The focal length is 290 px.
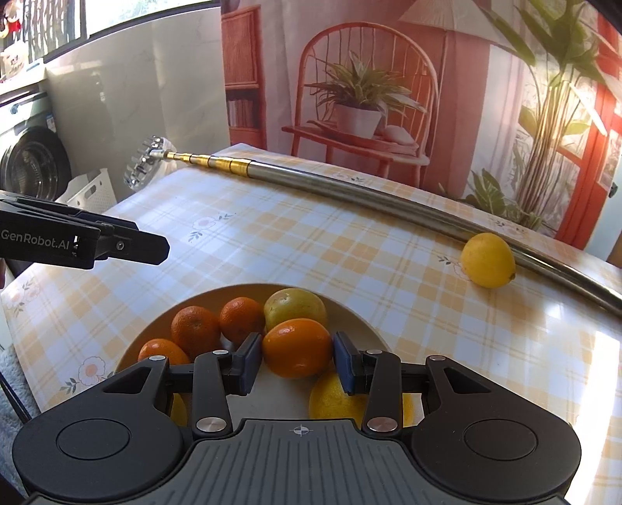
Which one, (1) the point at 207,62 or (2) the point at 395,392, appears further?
(1) the point at 207,62

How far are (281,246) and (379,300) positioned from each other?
0.461 ft

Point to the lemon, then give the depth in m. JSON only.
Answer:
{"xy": [488, 260], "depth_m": 0.275}

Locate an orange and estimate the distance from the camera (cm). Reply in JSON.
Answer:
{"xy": [297, 348], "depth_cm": 11.8}

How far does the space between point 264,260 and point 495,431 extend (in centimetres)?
31.0

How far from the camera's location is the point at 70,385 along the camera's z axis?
209 millimetres

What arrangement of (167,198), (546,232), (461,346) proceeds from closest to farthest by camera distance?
(461,346)
(167,198)
(546,232)

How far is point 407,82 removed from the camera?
2.094 feet

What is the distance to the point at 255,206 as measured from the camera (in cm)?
43.8

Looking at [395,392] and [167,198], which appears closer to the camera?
[395,392]

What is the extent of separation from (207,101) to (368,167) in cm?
93.2

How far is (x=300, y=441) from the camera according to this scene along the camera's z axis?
5.3cm

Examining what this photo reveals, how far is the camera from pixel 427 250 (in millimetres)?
354

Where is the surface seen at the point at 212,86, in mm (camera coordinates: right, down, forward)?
(-425, -919, 1184)

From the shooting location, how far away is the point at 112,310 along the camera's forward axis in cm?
28.3

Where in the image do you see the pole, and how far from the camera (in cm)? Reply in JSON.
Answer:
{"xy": [369, 198], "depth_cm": 41.3}

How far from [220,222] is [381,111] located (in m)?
0.63

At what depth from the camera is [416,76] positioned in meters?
0.61

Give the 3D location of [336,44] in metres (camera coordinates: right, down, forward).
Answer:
(0.115, -0.685, 0.675)

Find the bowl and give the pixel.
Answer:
[350, 324]

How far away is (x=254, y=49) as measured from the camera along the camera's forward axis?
32.77 inches
